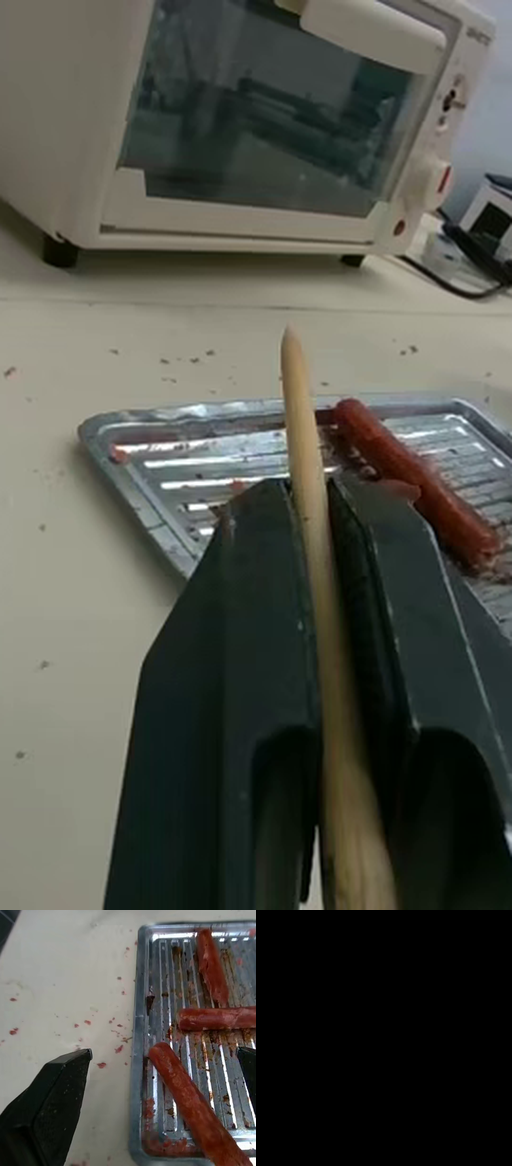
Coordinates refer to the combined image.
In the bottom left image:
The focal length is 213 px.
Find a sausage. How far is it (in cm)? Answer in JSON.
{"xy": [193, 1107], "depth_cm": 13.1}
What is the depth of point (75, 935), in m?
0.25
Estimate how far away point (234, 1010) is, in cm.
16.7
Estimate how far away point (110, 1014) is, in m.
0.19
